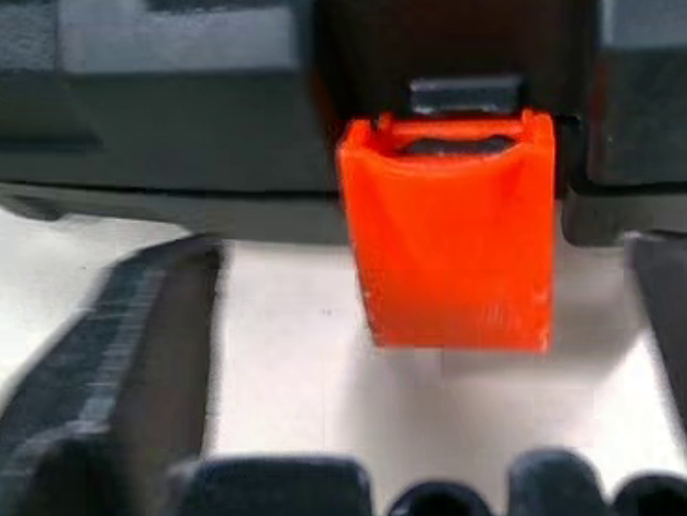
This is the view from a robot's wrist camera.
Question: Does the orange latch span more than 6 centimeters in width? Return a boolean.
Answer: false

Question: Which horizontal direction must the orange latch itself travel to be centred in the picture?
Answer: left

